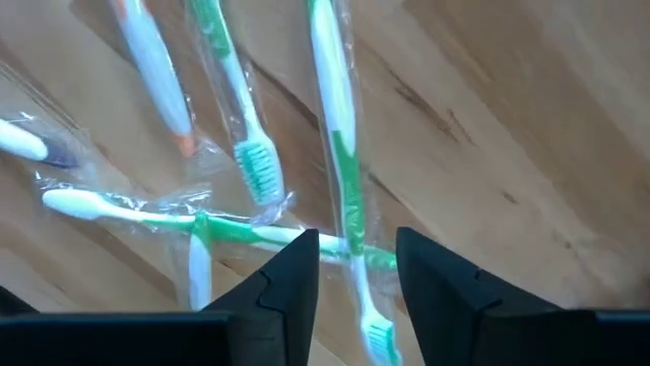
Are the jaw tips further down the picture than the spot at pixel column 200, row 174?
Yes
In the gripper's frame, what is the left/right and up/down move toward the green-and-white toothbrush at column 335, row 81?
Left: 9 mm; up: 47 mm
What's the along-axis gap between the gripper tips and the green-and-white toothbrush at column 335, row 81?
37 mm
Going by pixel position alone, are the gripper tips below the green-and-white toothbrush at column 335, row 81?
Yes
